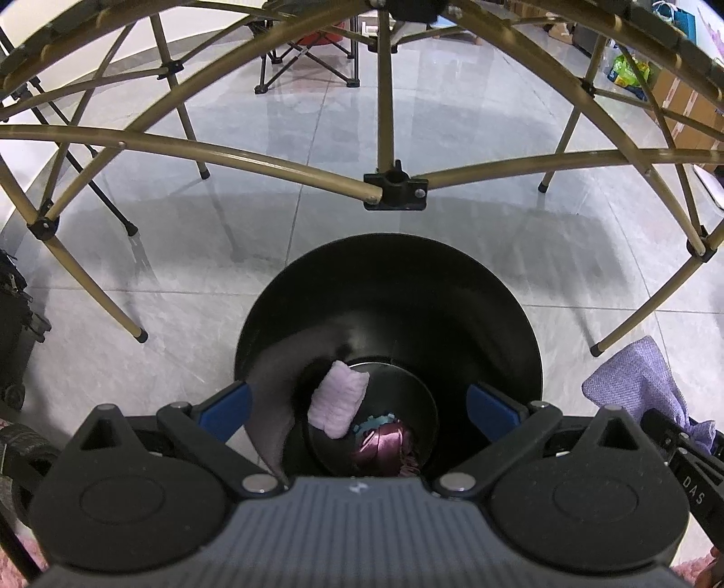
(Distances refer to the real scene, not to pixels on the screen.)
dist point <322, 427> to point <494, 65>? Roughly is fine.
roughly 159 centimetres
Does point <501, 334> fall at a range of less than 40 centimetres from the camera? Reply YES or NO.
YES
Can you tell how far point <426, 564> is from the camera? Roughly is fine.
That's 4 centimetres.
